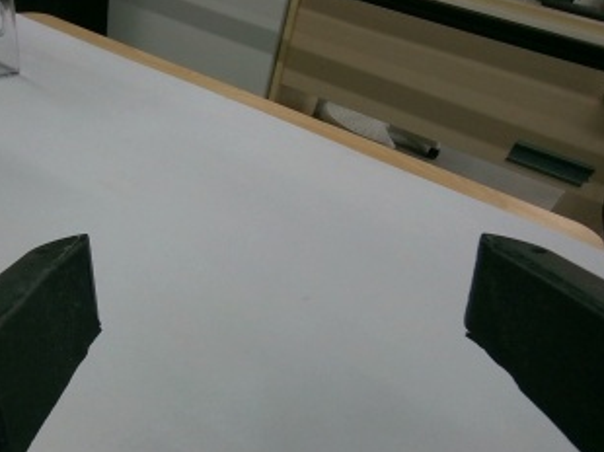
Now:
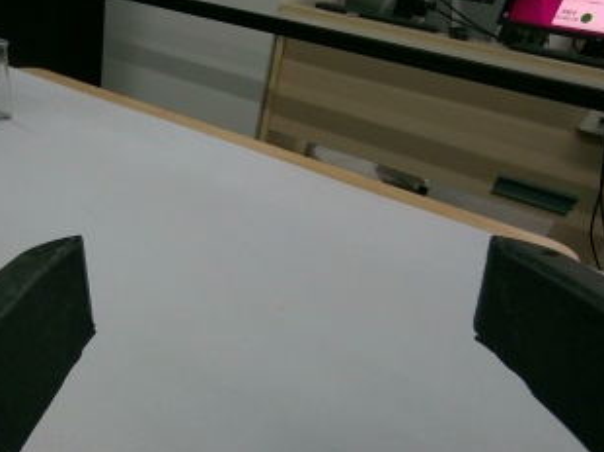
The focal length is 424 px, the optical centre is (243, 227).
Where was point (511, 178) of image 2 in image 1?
[529, 146]
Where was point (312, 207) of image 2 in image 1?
[336, 182]
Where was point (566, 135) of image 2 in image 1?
[592, 103]
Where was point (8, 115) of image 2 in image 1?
[16, 71]
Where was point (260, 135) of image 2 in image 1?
[270, 92]
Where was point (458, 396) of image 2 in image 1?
[488, 396]
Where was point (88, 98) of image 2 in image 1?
[98, 51]
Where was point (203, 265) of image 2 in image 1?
[227, 247]
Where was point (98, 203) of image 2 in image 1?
[115, 174]
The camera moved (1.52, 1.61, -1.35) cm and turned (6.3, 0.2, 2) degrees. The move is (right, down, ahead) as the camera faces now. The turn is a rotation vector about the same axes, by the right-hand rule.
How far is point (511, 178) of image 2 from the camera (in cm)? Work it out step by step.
In image 1: (529, 146)
Lens distortion: small
With the camera's turn undone = (529, 146) rotated by (-6.3, -0.2, -2) degrees = (520, 184)
Parallax in x = 520 − 511 = 9 px, too small to triangulate
Depth by eye ≈ 125.9 cm
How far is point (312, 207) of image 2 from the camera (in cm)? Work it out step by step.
In image 1: (336, 182)
Lens distortion: small
With the camera's turn undone = (336, 182) rotated by (-6.3, -0.2, -2) degrees = (333, 226)
Parallax in x = 333 − 312 = 21 px
Pixels from centre = 333 − 243 = 90 px
Depth = (focal length × move right − pixels from centre × move ahead) ÷ parallax = (424 × 1.52 − 90 × (-1.35)) ÷ 21 = (644.48 − (-121.5)) ÷ 21 = 765.98 ÷ 21 = 36.5 cm
